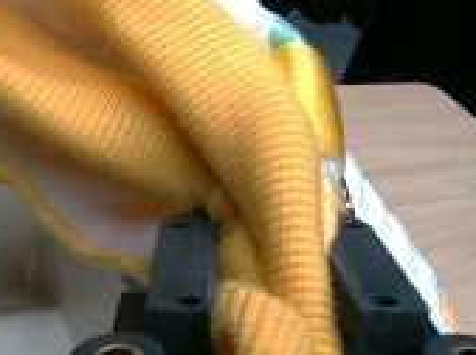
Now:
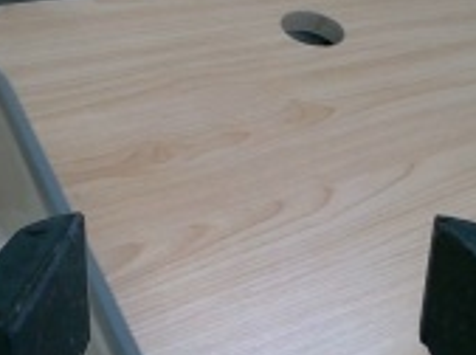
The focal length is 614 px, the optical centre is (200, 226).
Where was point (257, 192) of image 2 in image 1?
hidden
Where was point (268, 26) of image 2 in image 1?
hidden
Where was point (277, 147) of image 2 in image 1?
hidden
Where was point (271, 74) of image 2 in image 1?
hidden
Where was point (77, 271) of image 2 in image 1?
on the gripper
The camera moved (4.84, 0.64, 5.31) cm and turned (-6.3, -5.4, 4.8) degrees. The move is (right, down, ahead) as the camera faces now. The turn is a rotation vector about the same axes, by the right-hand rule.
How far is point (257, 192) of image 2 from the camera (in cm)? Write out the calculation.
In image 1: hidden, so can't triangulate
Depth: about 33.8 cm
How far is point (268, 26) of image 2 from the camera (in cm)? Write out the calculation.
In image 1: hidden, so can't triangulate
Depth: about 45.5 cm
